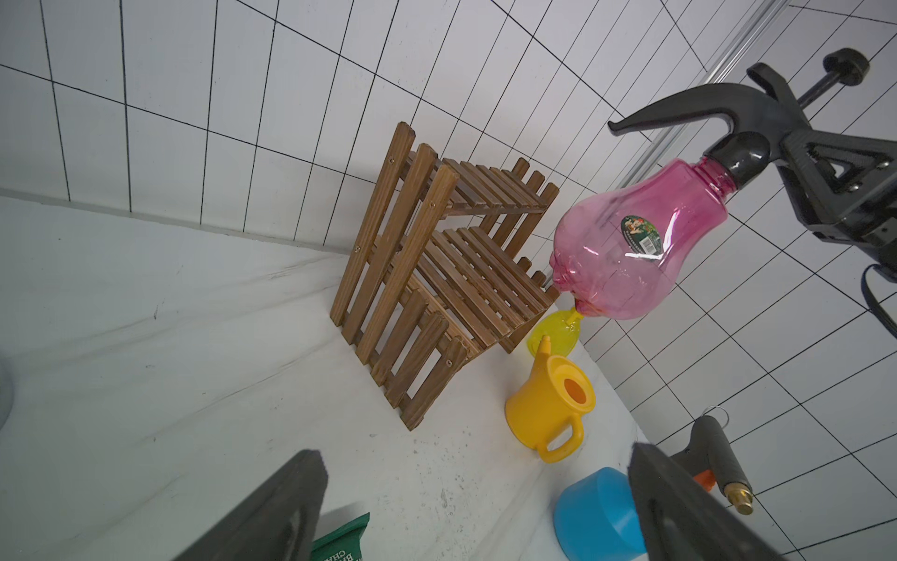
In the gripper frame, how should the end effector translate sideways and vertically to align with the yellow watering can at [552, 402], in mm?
right by 127 mm; down by 257 mm
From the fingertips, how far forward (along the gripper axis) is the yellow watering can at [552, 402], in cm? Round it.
about 26 cm
